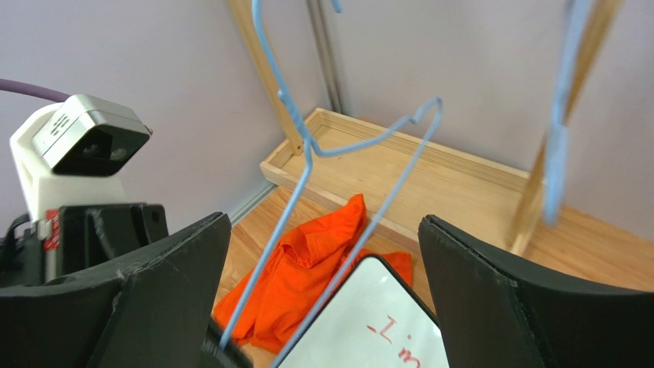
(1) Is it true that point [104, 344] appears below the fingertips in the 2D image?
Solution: yes
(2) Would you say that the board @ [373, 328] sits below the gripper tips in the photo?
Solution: yes
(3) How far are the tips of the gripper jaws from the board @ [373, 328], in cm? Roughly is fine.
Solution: 31 cm
